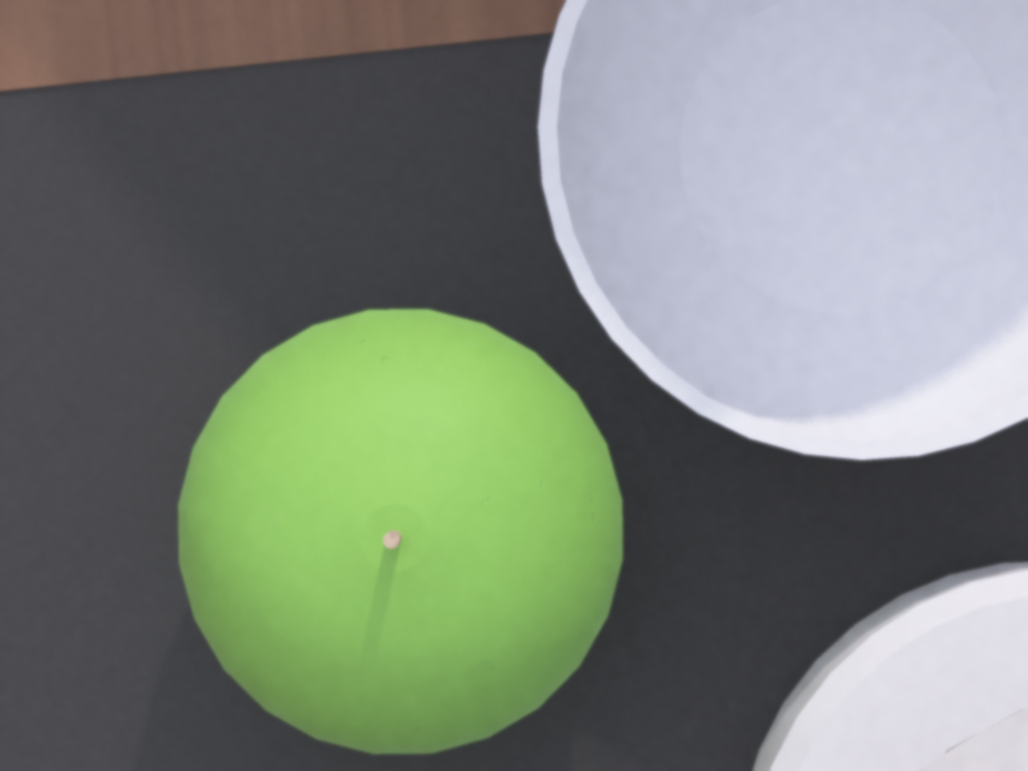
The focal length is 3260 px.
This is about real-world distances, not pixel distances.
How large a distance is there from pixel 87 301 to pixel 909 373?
14.6 centimetres

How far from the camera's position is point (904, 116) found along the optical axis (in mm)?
575

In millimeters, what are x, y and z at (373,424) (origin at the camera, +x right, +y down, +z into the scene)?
(-22, 6, 515)

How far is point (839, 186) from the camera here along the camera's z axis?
575 mm

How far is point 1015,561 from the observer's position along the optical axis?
579mm

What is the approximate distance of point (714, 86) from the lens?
0.575m

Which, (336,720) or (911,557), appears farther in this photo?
(911,557)

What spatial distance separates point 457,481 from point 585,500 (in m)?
0.024

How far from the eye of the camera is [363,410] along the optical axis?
51.6 cm

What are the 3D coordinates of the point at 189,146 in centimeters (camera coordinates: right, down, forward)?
(-5.8, -4.3, 58.0)

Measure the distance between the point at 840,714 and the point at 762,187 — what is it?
96 mm

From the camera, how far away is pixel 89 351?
0.580 meters

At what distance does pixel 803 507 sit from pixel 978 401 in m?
0.047

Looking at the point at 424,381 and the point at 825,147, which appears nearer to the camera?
the point at 424,381

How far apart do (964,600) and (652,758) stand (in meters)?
0.068

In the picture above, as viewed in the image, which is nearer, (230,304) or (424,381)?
(424,381)

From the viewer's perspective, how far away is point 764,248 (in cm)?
57.5

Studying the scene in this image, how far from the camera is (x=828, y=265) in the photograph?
57.5 centimetres

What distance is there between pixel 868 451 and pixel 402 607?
0.270 ft

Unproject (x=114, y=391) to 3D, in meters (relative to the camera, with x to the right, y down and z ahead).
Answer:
(-0.071, 0.001, 0.580)

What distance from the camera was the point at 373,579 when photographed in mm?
511
